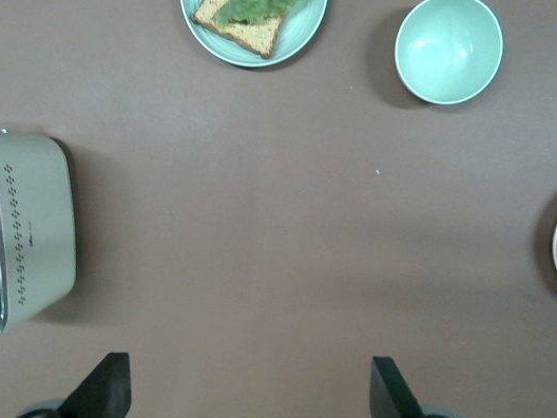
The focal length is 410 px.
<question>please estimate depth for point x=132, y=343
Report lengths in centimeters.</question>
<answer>63.7cm</answer>
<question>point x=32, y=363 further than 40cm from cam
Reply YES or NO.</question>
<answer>YES</answer>
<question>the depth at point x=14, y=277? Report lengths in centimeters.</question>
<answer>47.3cm</answer>
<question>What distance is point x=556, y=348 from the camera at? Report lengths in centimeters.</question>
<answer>61.7cm</answer>
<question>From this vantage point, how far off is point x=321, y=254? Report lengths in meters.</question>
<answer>0.612m</answer>
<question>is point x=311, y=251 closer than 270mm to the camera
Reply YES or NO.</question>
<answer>NO</answer>
